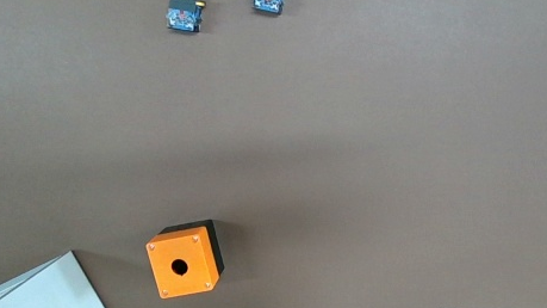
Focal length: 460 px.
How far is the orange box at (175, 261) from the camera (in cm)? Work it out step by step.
Physical span ≈ 8.8 cm
Opposite edges: (152, 267), (219, 252)
Span in pixels = √((219 − 152)² + (267 − 252)²) = 69 px
Depth = focal length × physical span ÷ span in pixels = 460 × 8.8 ÷ 69 = 58.7 cm
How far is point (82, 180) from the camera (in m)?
0.64
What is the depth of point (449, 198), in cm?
63.8
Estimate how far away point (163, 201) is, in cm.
64.5
